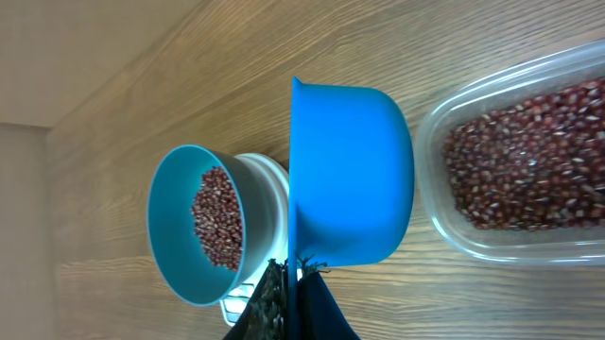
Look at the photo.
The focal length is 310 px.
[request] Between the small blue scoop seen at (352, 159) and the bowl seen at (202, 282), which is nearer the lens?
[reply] the small blue scoop
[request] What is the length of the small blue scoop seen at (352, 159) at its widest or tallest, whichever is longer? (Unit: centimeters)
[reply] 6.4 cm
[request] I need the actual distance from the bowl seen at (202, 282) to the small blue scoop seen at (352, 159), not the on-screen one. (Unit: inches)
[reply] 12.5 in
